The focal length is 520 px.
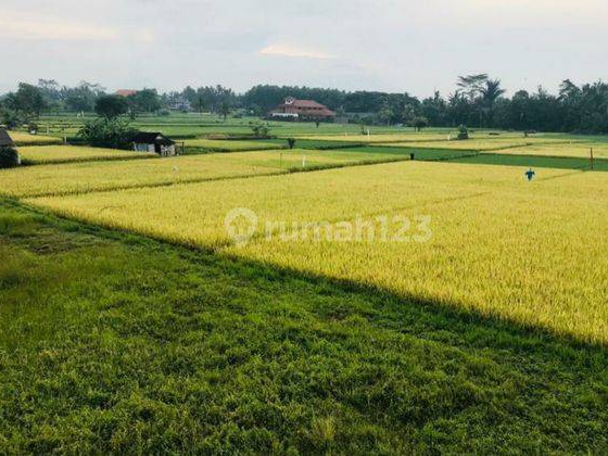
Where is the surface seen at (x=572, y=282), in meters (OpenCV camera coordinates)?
(4.67, 0.95, 8.79)

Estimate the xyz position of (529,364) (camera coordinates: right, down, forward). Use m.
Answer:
(2.75, 1.66, 6.19)

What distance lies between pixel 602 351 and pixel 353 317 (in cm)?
330

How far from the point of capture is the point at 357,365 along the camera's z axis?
6.15 m

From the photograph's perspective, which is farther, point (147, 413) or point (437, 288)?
point (437, 288)

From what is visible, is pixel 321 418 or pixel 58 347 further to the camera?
pixel 58 347

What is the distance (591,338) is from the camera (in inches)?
260

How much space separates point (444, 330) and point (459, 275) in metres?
2.41

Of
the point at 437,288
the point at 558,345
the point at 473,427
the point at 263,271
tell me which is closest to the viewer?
the point at 473,427

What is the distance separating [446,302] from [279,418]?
381cm

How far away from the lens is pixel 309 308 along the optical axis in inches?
319

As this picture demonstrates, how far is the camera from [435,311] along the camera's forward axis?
7.88 meters

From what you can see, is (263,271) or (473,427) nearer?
(473,427)

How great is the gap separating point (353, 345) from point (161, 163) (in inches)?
1177

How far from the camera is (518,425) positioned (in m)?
4.96

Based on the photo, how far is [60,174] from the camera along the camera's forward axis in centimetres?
2751

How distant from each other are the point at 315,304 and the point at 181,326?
212cm

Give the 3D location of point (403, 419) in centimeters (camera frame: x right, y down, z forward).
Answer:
(100, 193, 518)

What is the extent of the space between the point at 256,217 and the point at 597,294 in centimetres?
951

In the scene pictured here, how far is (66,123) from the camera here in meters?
78.3

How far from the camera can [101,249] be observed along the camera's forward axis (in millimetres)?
11921

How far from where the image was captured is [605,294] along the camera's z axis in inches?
321

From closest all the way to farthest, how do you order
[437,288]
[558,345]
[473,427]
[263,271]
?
[473,427]
[558,345]
[437,288]
[263,271]
